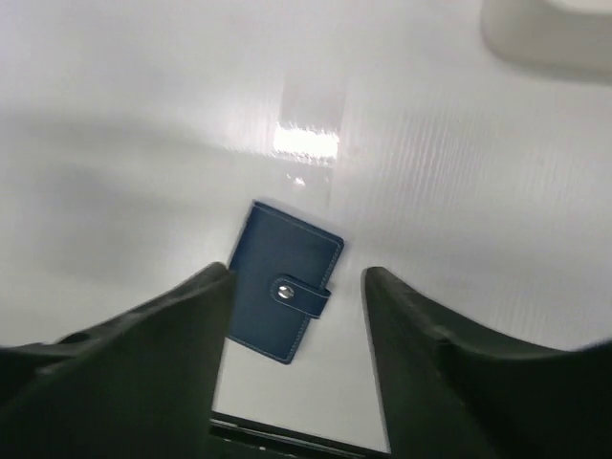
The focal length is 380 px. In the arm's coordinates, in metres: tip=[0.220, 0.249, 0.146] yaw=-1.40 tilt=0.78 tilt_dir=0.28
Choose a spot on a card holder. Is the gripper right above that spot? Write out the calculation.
Card holder: pixel (285, 257)
Going straight down, the gripper lands at: (317, 237)
Gap right in the image ≈ -0.023 m
Gap up in the image ≈ -0.015 m
Image right, in the arm's axes = (cos(yaw), sin(yaw)) = (cos(-1.40), sin(-1.40)) = (0.170, -0.985)
Image up, in the arm's axes = (-sin(yaw), cos(yaw)) = (0.985, 0.170)
Move = gap right × image right + gap up × image up = -0.023 × (0.170, -0.985) + (-0.015) × (0.985, 0.170) = (-0.019, 0.020) m
New position = tip + move = (0.220, 0.249) + (-0.019, 0.020) = (0.201, 0.269) m
Distance to move = √((-0.019)² + 0.020²) = 0.028 m
Lined up (within 0.02 m)? 0.028 ≥ 0.02, so no
